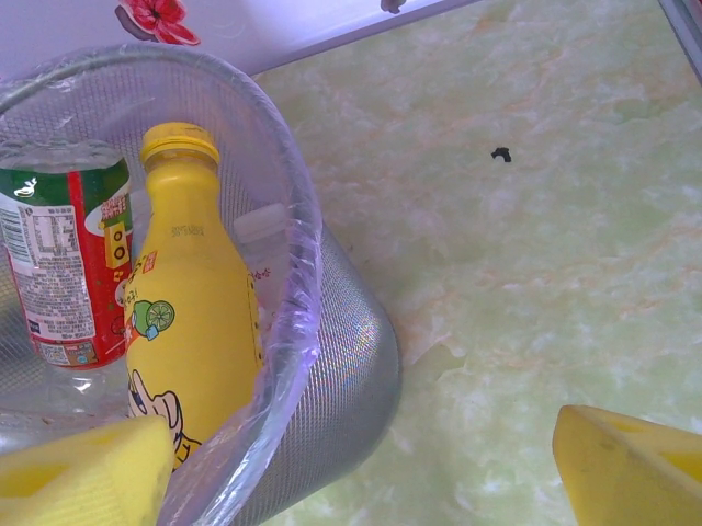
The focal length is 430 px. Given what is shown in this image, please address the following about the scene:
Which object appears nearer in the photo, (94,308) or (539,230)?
(94,308)

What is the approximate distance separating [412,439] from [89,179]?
12.28 inches

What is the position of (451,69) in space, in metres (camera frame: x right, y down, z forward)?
(0.113, -0.227, 0.495)

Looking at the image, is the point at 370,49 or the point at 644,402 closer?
the point at 644,402

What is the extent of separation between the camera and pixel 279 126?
16.3 cm

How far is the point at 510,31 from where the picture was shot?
19.22 inches

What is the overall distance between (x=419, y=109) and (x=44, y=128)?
1.203 feet

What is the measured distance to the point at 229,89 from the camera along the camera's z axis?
18.7 cm

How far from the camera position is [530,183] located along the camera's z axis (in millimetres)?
419

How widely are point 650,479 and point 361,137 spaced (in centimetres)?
47.3

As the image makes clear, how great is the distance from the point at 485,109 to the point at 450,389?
0.298 metres

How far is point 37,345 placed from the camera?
0.238m

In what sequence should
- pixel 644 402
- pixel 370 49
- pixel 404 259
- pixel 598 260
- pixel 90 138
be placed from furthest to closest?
pixel 370 49 > pixel 404 259 > pixel 598 260 > pixel 644 402 > pixel 90 138

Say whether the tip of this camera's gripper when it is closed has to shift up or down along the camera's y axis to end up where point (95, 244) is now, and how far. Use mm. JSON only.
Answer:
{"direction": "up", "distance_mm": 46}

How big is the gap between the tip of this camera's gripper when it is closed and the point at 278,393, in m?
0.039

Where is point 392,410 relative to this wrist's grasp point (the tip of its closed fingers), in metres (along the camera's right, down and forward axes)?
(0.031, 0.091, 0.278)

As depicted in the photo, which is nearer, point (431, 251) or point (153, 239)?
point (153, 239)

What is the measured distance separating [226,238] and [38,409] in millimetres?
177

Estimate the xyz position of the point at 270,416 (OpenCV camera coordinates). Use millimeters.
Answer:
(-24, 44, 122)

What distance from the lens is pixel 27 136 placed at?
0.800ft

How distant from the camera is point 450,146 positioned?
18.11 inches

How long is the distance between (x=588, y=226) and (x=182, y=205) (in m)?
0.345

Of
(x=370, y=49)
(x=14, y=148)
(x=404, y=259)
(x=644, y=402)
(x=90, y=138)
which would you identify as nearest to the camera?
(x=14, y=148)

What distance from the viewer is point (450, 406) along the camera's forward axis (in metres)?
0.371

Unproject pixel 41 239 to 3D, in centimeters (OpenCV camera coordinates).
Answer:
(-15.2, -1.2, 20.6)

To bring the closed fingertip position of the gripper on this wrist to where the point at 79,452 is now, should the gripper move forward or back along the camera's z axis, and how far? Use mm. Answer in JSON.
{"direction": "back", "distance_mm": 20}

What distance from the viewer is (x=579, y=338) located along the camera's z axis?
359 mm
